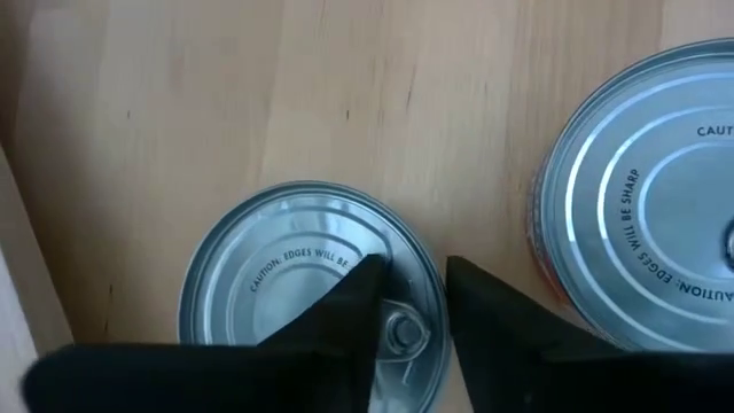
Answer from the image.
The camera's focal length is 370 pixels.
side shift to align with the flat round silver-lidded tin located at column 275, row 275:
3.8 centimeters to the left.
